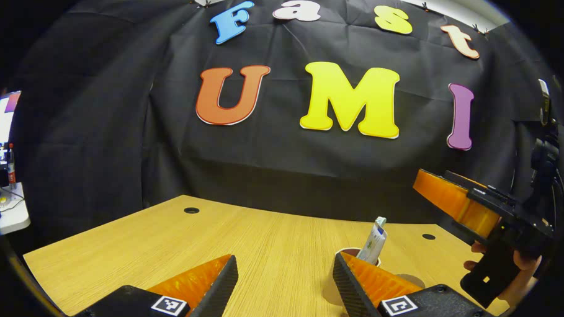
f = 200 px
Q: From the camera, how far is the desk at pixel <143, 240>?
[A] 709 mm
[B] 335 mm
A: B
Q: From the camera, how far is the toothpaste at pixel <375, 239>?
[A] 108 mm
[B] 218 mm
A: B
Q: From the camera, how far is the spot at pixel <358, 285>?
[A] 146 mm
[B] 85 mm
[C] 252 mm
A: B
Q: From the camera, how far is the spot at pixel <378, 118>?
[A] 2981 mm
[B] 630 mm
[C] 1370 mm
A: B
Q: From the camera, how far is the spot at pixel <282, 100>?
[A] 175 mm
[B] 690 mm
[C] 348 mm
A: B
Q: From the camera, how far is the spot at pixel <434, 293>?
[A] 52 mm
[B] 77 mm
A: A
